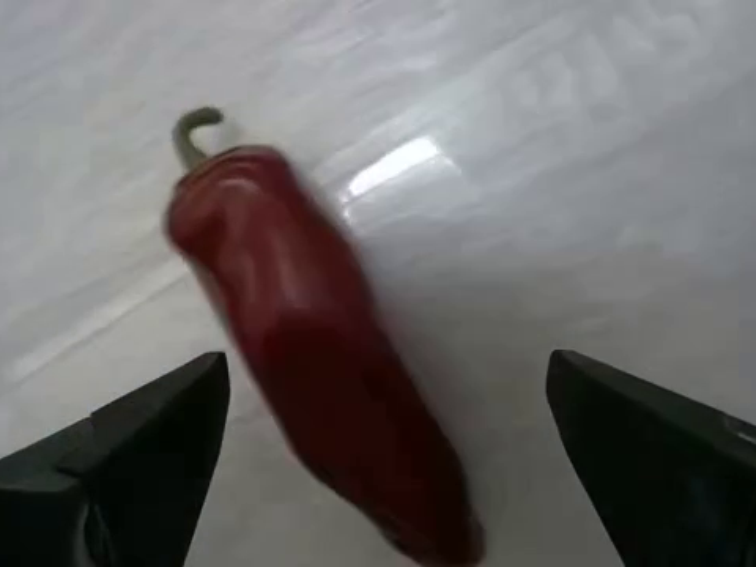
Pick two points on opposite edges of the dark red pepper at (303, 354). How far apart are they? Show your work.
Actual size ≈ 3.3 cm
Edge pixels: (255, 383), (377, 312)
Size in the image = √((377 - 255)² + (383 - 312)²) = 141 px
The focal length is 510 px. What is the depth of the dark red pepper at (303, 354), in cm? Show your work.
Distance from the camera = focal length · actual size / size in the image = 510 · 3.3 / 141 = 11.9 cm
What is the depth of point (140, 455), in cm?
7.1
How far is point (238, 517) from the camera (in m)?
0.157
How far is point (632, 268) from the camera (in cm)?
13.9
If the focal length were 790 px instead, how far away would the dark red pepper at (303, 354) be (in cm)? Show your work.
Distance from the camera = focal length · actual size / size in the image = 790 · 3.3 / 141 = 18.5 cm
